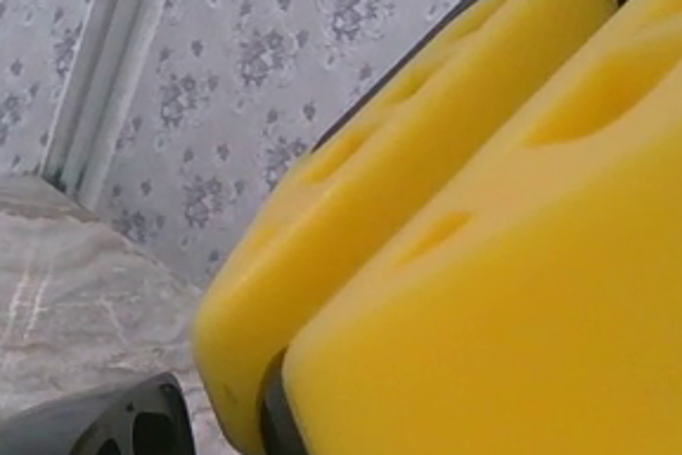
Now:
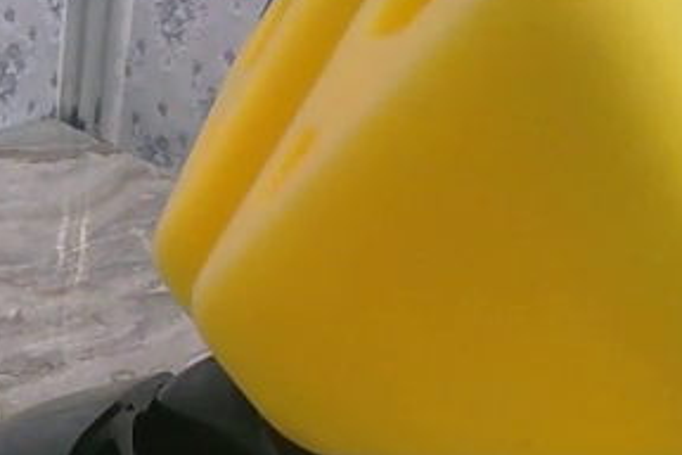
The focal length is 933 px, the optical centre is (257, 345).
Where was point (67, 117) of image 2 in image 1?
[50, 177]
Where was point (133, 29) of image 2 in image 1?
[133, 106]
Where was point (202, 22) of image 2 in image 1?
[202, 113]
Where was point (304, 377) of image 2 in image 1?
moved
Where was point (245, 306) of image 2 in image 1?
moved
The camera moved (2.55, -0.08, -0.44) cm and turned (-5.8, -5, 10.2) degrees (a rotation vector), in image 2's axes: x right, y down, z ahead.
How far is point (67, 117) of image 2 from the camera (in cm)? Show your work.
Match in image 1: (50, 177)
Lens distortion: small
Without the rotation = (50, 177) rotated by (5.8, 5, -10.2) degrees = (95, 114)
Parallax in x = 95 - 67 = 28 px
Pixels from centre = 95 - 257 = -162 px
Depth = (focal length × move right - pixels from centre × move ahead) / parallax = (933 × 2.55 - (-162) × (-0.44)) / 28 = (2379.15 - 71.28) / 28 = 2307.87 / 28 = 82.4 cm
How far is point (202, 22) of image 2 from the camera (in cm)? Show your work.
Match in image 1: (202, 113)
Lens distortion: small
Without the rotation = (202, 113) rotated by (5.8, 5, -10.2) degrees = (233, 18)
Parallax in x = 233 - 202 = 31 px
Pixels from centre = 233 - 257 = -24 px
Depth = (focal length × move right - pixels from centre × move ahead) / parallax = (933 × 2.55 - (-24) × (-0.44)) / 31 = (2379.15 - 10.56) / 31 = 2368.59 / 31 = 76.4 cm
